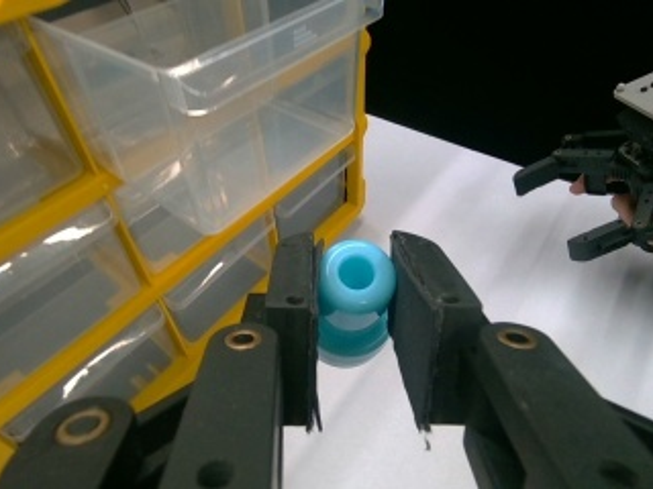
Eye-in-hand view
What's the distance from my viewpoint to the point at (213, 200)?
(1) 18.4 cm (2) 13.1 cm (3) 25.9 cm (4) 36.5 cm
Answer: 1
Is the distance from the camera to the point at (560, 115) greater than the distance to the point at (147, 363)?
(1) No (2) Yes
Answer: 2
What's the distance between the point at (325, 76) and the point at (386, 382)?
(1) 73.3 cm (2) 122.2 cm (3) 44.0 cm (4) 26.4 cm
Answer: 4
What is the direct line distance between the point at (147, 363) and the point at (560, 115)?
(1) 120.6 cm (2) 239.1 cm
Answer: 1
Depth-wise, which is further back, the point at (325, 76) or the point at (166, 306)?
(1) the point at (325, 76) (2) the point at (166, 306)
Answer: 2
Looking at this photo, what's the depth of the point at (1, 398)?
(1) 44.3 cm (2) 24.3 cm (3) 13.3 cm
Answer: 2
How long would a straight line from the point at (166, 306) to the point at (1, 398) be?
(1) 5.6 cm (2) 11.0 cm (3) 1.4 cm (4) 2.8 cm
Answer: 2
